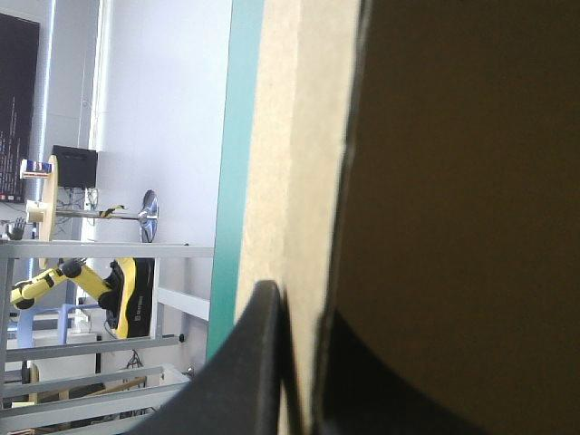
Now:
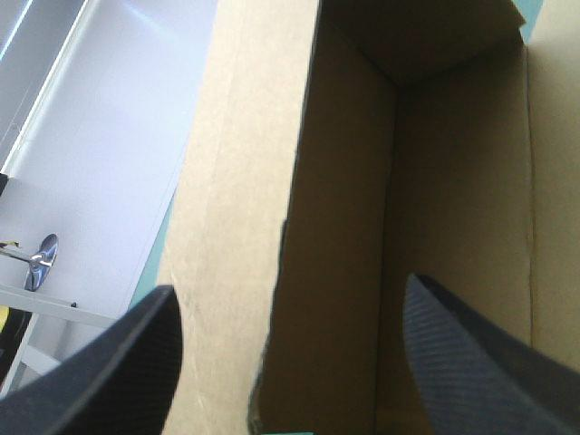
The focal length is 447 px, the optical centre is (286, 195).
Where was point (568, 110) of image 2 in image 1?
out of view
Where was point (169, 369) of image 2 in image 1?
on the gripper
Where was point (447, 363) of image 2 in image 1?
on the gripper
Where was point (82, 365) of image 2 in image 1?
on the gripper
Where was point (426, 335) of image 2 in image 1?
on the gripper
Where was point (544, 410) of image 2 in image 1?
on the gripper
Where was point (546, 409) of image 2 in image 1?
on the gripper
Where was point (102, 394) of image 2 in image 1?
on the gripper
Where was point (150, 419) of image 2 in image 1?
on the gripper
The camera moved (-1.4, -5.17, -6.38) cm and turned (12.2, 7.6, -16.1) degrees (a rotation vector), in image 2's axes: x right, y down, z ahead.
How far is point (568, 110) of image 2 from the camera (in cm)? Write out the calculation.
Same point in image 1: out of view, so can't triangulate
Depth by eye ≈ 24.9 cm
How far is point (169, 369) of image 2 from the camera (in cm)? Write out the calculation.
Same point in image 1: it moves with the camera, so can't triangulate
Depth by eye ≈ 10.8 cm
